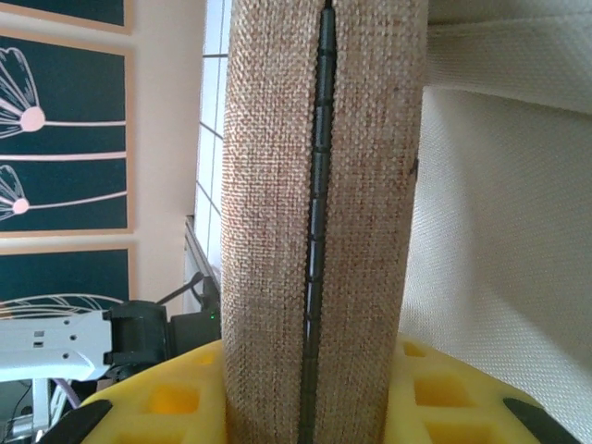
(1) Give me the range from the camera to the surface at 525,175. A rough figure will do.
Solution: The surface at 525,175 sits about 10 centimetres away.
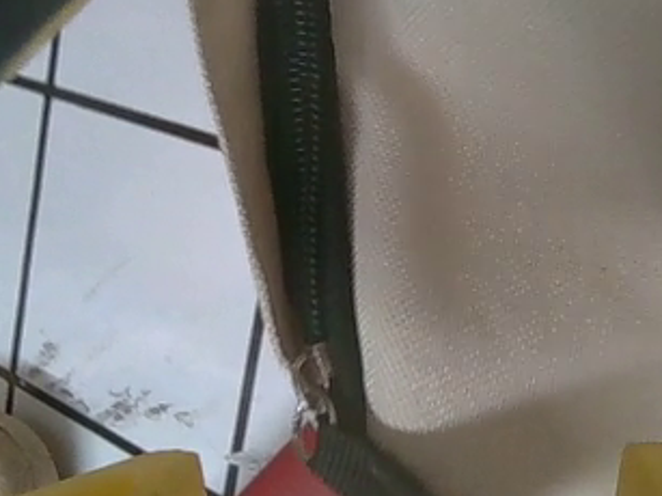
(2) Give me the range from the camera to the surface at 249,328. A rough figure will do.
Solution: The surface at 249,328 sits about 24 centimetres away.
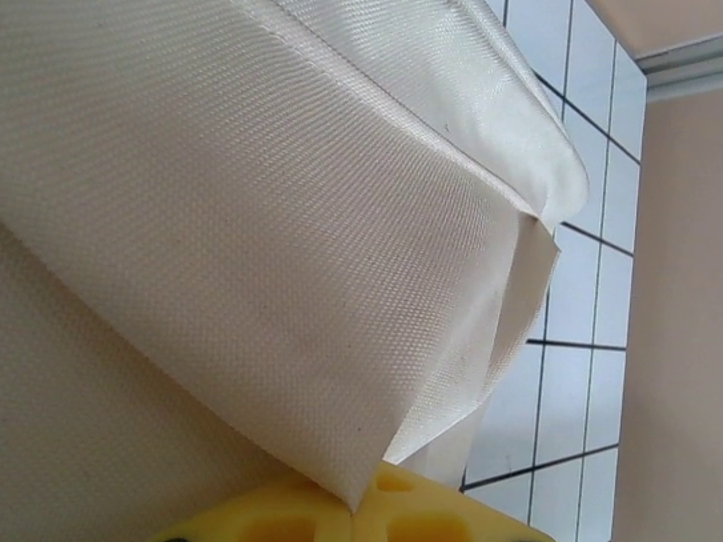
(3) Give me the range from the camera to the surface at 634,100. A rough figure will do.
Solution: The surface at 634,100 sits about 56 centimetres away.
